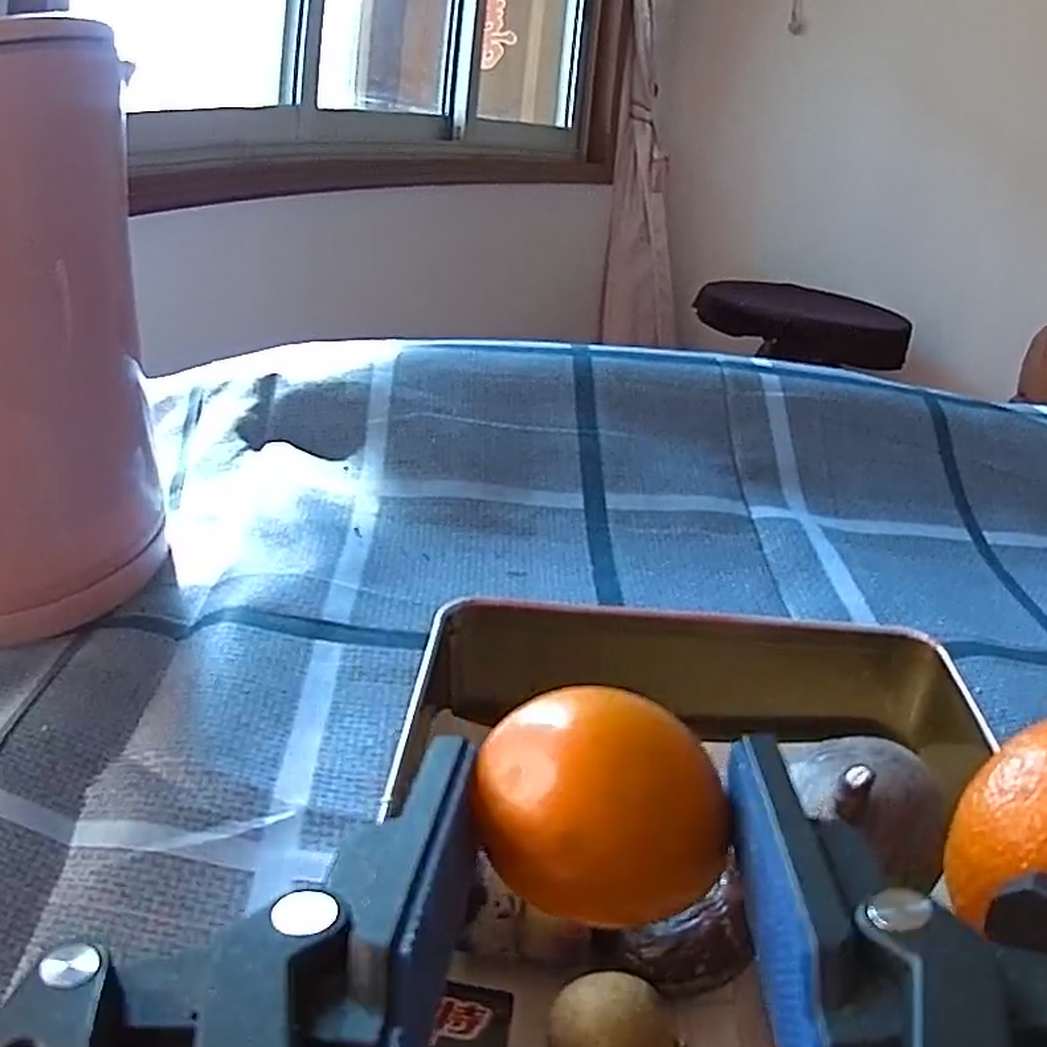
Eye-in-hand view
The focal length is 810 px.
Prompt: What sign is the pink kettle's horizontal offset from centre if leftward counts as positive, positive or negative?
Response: positive

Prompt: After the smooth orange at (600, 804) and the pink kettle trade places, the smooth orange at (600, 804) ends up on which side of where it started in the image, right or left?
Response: left

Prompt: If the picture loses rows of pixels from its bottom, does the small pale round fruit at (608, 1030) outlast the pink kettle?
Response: no

